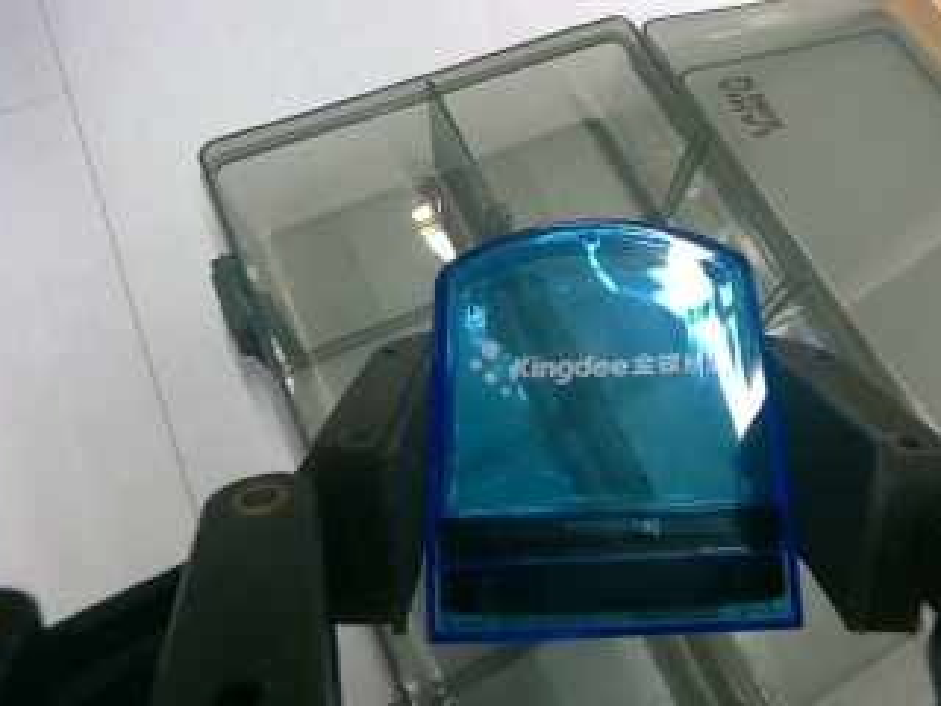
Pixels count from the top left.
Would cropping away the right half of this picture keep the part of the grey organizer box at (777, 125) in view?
No

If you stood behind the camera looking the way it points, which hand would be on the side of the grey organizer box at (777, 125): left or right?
Right

